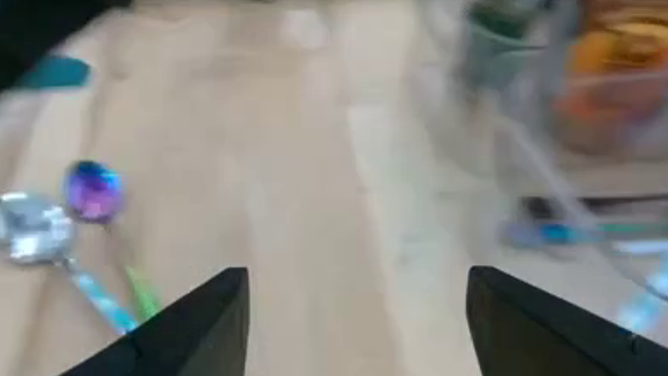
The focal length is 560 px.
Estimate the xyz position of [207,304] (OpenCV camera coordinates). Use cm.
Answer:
(-1.9, 1.8, 8.5)

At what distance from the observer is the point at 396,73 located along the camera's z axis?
18.83 inches

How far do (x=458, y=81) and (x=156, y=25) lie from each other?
30.3cm

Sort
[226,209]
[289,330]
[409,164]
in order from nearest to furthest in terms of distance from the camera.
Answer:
[289,330] < [226,209] < [409,164]

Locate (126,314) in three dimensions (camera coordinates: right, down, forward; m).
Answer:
(-0.113, 0.069, 0.295)

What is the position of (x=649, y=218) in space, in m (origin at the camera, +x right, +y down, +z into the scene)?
(0.203, 0.020, 0.368)

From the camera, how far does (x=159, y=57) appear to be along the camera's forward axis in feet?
1.576

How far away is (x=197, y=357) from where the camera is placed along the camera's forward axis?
0.231 ft

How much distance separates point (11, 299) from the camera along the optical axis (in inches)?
11.76

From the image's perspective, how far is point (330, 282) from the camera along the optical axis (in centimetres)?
32.0

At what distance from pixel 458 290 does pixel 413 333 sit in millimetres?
41

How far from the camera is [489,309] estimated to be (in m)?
0.096

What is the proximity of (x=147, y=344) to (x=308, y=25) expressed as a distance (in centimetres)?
49.6

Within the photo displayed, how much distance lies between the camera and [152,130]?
0.409 meters

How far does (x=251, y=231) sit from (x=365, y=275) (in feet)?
0.248

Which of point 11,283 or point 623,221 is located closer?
point 11,283

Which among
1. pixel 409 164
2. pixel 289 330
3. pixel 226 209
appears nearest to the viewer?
pixel 289 330

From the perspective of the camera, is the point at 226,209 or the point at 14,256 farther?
the point at 226,209

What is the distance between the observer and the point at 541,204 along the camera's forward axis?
0.373 metres

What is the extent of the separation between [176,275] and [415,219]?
0.151 m

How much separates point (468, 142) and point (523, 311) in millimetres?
340

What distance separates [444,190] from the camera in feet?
1.244

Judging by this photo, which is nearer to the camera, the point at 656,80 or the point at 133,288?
the point at 133,288
